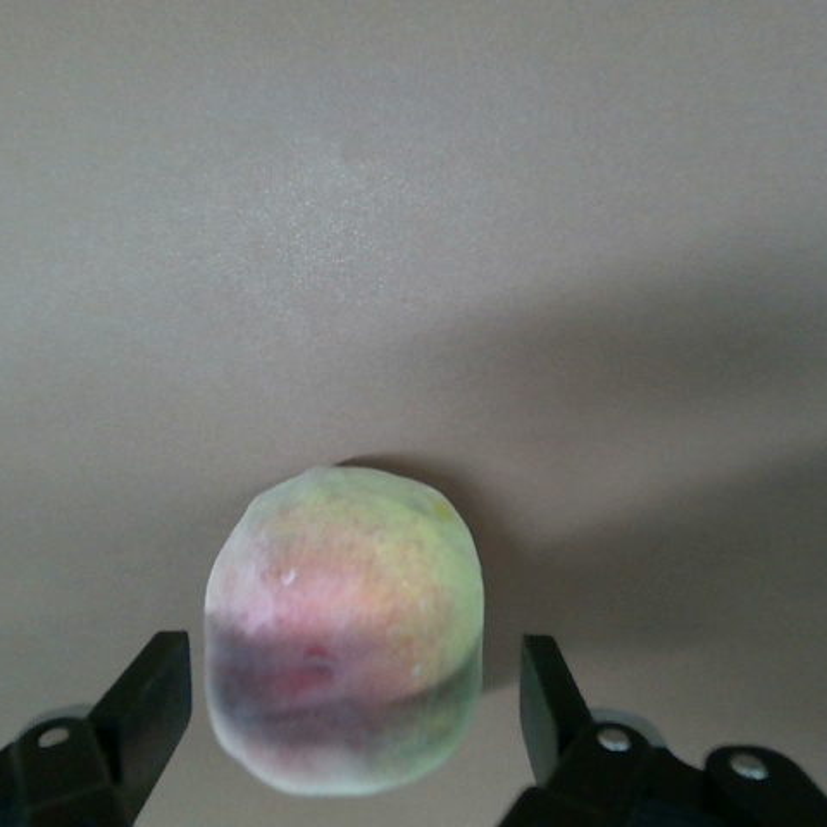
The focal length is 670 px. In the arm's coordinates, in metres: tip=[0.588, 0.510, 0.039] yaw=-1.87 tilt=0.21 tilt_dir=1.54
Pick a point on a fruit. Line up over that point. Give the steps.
Fruit: pixel (345, 655)
Spot straight below the gripper: (360, 658)
Offset right in the picture ≈ 0.002 m
Offset up in the picture ≈ 0.012 m
Picture right, in the arm's axes = (cos(yaw), sin(yaw)) = (cos(-1.87), sin(-1.87)) = (-0.295, -0.956)
Picture up, in the arm's axes = (-sin(yaw), cos(yaw)) = (0.956, -0.295)
Move = offset right × picture right + offset up × picture up = 0.002 × (-0.295, -0.956) + 0.012 × (0.956, -0.295) = (0.011, -0.005) m
Target = tip + move = (0.588, 0.510) + (0.011, -0.005) = (0.599, 0.505) m
Distance to move = √(0.011² + (-0.005)²) = 0.012 m
Already lined up (within 0.02 m)? 0.012 < 0.02, so yes
